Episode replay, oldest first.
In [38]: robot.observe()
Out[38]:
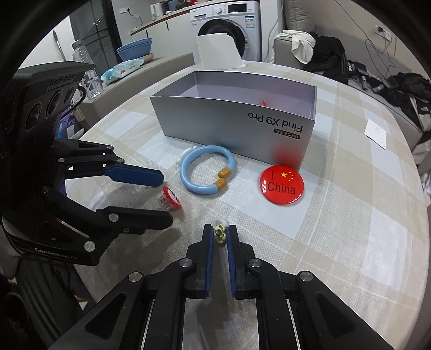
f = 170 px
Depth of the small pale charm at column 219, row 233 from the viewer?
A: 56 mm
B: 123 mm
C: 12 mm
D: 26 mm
B
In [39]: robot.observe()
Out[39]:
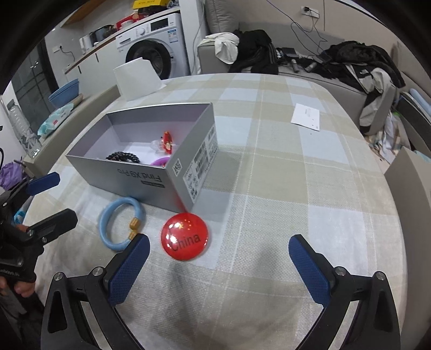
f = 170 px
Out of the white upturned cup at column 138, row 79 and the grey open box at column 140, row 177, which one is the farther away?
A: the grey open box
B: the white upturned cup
B
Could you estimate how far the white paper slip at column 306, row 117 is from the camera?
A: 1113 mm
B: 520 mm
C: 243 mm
C
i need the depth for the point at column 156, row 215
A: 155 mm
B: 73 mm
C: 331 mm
A
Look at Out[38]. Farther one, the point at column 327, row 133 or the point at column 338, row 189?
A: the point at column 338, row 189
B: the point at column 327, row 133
B
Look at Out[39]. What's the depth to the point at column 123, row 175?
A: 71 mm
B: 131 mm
B
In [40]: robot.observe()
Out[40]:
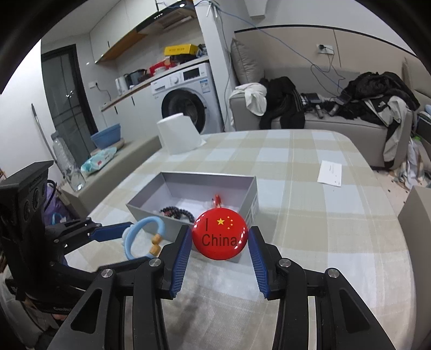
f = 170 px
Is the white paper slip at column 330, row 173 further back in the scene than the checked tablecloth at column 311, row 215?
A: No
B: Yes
B
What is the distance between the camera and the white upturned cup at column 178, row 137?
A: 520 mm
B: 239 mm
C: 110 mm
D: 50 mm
A
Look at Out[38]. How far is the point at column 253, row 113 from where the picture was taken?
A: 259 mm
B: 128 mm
B
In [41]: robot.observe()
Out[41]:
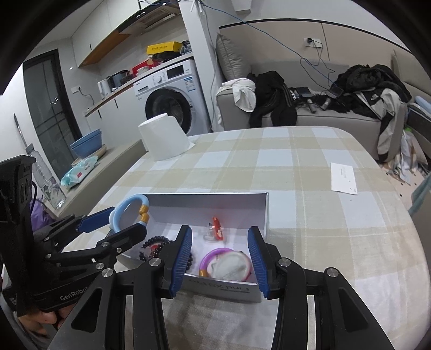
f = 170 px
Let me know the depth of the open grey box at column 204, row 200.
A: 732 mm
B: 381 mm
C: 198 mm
C
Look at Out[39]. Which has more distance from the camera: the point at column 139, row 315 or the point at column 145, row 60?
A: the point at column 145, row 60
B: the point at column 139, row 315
A
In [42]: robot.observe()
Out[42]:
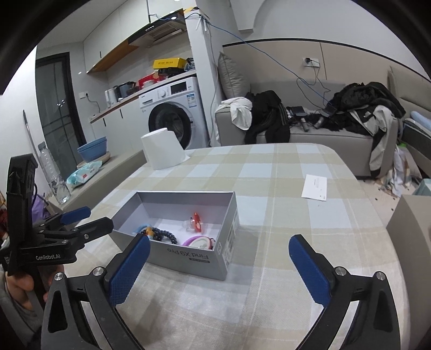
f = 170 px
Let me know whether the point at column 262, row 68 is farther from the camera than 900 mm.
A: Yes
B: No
A
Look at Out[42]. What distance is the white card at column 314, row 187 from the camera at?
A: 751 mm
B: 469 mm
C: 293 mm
C
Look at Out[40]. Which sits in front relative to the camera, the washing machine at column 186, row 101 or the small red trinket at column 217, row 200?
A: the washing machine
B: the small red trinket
B
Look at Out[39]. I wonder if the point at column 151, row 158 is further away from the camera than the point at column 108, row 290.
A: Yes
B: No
A
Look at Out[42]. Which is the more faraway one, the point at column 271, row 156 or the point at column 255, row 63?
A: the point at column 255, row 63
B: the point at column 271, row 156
A
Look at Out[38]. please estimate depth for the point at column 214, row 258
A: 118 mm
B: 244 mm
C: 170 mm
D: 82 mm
A
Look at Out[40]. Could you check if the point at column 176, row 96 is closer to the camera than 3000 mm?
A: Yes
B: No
A
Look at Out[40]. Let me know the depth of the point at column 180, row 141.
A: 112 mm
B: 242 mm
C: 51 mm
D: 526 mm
D
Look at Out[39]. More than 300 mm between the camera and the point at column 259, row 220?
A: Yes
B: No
B
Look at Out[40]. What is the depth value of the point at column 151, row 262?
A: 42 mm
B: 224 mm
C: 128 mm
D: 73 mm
D
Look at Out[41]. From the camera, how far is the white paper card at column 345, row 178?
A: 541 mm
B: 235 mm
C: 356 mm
B
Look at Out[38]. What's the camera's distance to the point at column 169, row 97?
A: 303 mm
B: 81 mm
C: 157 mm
C
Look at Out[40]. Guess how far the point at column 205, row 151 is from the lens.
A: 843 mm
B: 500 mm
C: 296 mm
B
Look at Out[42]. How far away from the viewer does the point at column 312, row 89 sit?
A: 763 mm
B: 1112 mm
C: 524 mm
B
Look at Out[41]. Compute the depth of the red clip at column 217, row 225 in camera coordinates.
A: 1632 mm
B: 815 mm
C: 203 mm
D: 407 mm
C
